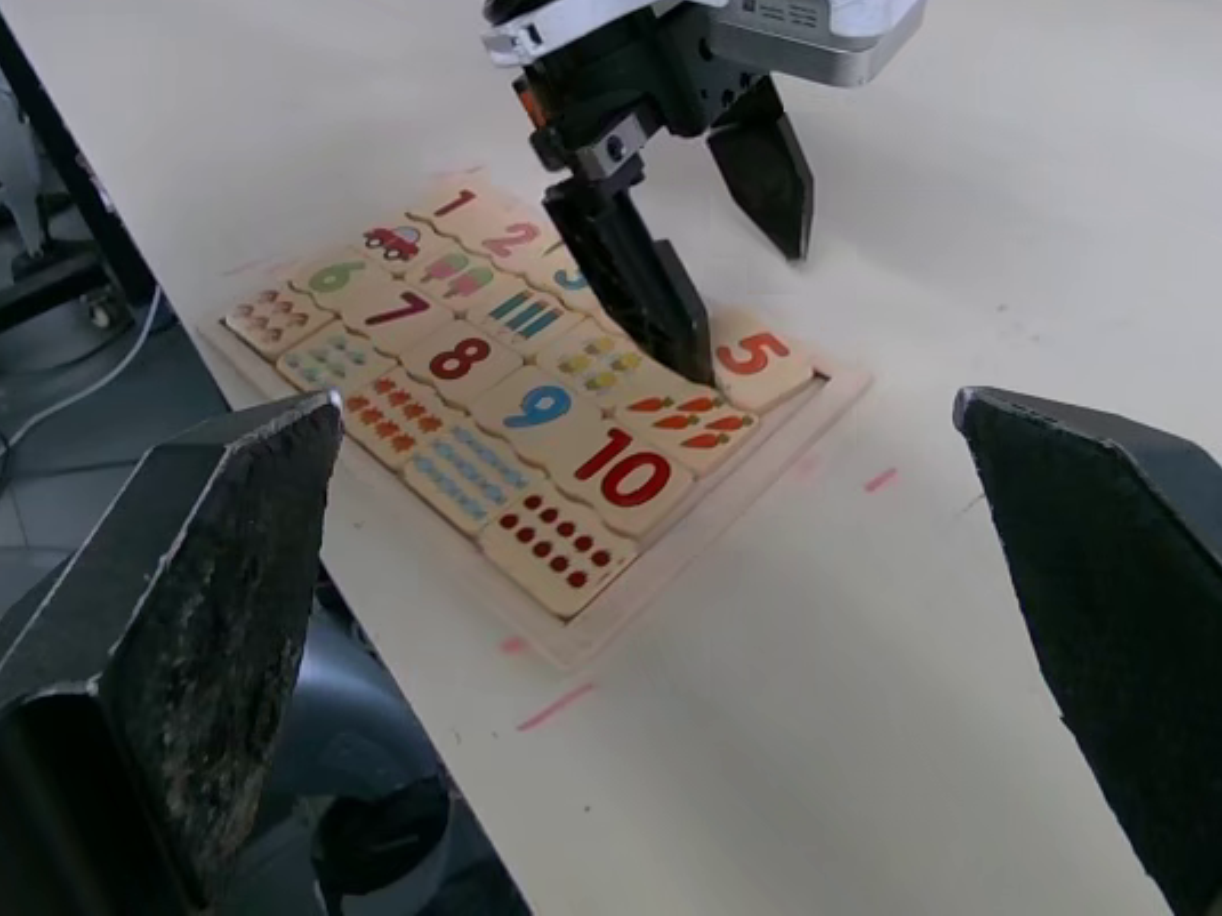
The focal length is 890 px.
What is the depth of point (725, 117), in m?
0.295
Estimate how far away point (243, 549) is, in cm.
7.5
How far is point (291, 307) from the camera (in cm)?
32.7
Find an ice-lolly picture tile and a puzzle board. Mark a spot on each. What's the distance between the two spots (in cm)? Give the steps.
Ice-lolly picture tile: at (551, 544), depth ≈ 23.7 cm
Puzzle board: at (547, 458), depth ≈ 25.7 cm
Difference in the image plane ≈ 2.1 cm
Depth difference = 25.7 - 23.7 = 2.0 cm
Total distance = √(difference in the image plane² + depth difference²) = √(2.1² + 2.0²) = 2.9 cm
